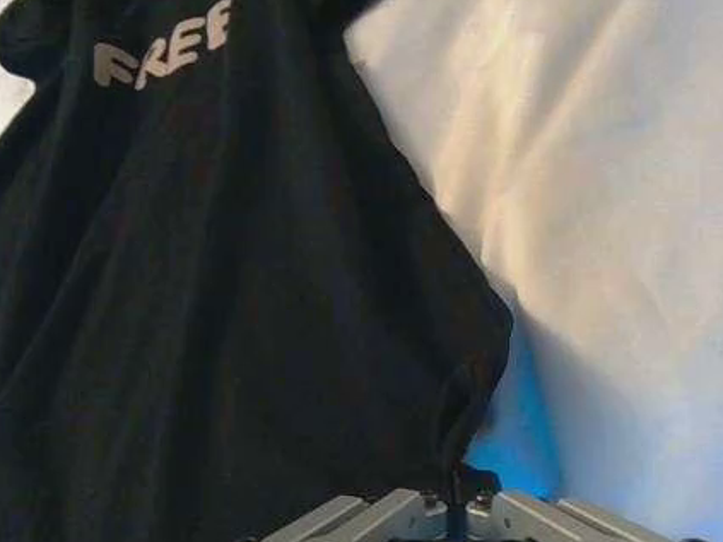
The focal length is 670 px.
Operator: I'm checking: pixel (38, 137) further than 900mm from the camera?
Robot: no
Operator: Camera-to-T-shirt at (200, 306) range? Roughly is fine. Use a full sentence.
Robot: The camera is separated from the T-shirt at (200, 306) by 313mm.
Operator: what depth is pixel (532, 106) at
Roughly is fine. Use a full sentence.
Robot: Pixel (532, 106) sits 291mm from the camera.
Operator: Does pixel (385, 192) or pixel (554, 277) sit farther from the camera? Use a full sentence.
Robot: As for pixel (385, 192) and pixel (554, 277), the farther away is pixel (385, 192).
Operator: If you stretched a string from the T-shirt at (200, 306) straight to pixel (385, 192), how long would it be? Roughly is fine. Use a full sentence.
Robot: The direct distance between the T-shirt at (200, 306) and pixel (385, 192) works out to 99mm.
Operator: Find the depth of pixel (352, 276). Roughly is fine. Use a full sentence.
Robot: The distance from the camera to pixel (352, 276) is 273mm.
